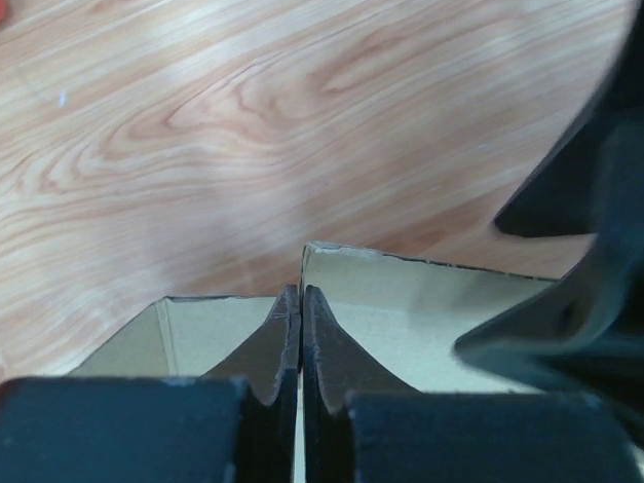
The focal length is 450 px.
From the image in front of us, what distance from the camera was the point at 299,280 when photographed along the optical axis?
23.9cm

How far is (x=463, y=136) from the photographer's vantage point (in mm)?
234

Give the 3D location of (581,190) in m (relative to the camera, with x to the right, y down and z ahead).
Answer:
(0.087, -0.017, 0.152)

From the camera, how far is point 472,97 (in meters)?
0.233

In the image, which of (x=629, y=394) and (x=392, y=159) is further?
(x=392, y=159)

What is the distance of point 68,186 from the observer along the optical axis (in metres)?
0.231

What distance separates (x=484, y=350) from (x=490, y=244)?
0.363 feet

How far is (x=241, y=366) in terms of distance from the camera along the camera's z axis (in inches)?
3.25

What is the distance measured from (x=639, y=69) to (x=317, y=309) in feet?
0.330

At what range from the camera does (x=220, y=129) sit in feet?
0.758

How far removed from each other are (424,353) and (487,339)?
11.2 centimetres

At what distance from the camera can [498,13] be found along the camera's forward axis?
230 millimetres

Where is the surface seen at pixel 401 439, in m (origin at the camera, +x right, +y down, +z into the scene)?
(0.006, 0.014, 0.032)

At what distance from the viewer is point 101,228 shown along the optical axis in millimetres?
234

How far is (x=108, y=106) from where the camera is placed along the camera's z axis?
228mm

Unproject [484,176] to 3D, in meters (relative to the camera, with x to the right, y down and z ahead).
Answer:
(0.085, -0.034, 0.236)

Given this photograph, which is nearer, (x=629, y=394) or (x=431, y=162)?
(x=629, y=394)

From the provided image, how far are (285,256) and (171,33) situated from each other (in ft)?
0.426

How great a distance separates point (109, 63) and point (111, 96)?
0.017 m

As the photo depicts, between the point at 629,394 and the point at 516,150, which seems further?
the point at 516,150

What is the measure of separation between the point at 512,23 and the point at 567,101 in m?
0.049
